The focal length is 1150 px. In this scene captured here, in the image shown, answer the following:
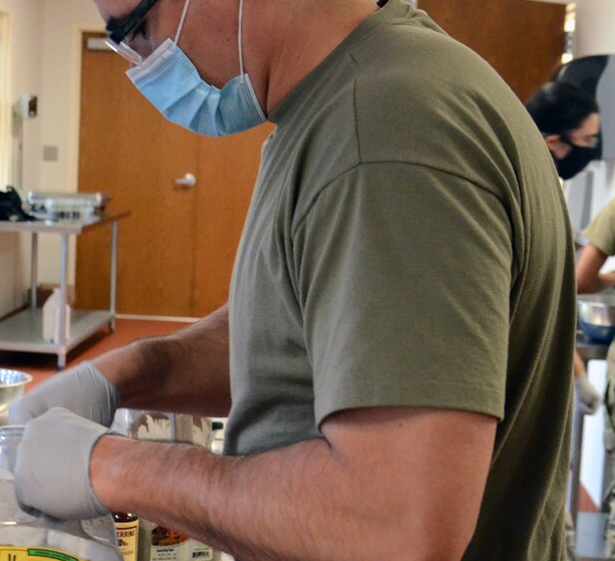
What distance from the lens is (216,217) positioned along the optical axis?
9091mm

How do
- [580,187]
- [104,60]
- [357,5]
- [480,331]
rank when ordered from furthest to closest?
[104,60]
[580,187]
[357,5]
[480,331]

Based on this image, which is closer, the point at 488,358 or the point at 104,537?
the point at 488,358

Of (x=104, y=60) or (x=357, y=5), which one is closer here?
(x=357, y=5)

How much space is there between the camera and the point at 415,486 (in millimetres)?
785

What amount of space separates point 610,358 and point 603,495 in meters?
0.93

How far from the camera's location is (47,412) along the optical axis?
103 centimetres

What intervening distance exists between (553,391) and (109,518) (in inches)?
17.4

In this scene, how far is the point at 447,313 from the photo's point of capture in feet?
2.62

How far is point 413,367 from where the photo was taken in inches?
31.0

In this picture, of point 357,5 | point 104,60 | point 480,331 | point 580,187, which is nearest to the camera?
point 480,331

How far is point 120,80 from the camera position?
8.85 m

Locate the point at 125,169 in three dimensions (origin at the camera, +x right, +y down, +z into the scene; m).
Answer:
(-1.41, -0.87, 9.01)

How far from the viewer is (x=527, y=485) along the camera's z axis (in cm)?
99

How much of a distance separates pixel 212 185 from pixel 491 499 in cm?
816

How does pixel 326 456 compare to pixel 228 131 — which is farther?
pixel 228 131

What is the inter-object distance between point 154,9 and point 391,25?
9.9 inches

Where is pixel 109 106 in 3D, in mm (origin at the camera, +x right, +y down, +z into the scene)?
(-1523, -1336, 8931)

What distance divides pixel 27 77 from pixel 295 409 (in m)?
7.81

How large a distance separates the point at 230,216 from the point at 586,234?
556 cm

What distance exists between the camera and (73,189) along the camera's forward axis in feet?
29.4

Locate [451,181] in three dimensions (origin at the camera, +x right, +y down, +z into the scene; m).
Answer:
(0.10, -0.07, 0.83)

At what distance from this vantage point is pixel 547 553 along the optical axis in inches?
40.2
